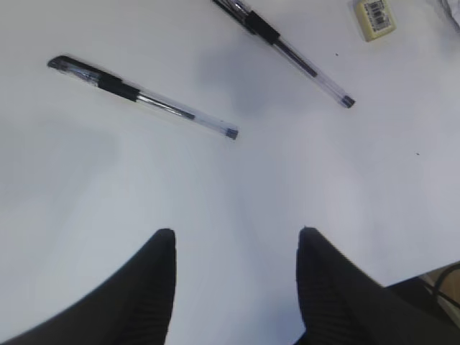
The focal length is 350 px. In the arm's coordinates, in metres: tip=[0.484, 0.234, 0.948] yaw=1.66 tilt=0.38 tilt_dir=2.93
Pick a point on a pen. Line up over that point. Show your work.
Pen: at (101, 79)
Where the gripper would land: (209, 198)
Gap right in the picture ≈ -0.083 m
Gap up in the picture ≈ 0.091 m
Picture right, in the arm's axes = (cos(yaw), sin(yaw)) = (cos(1.66), sin(1.66)) = (-0.089, 0.996)
Picture up, in the arm's axes = (-sin(yaw), cos(yaw)) = (-0.996, -0.089)
Move = gap right · picture right + gap up · picture up = -0.083 · (-0.089, 0.996) + 0.091 · (-0.996, -0.089) = (-0.083, -0.091) m
New position = tip + move = (0.484, 0.234) + (-0.083, -0.091) = (0.401, 0.143) m
Distance to move = √((-0.083)² + (-0.091)²) = 0.123 m
Lined up before moving (within 0.02 m)? 0.123 ≥ 0.02, so no
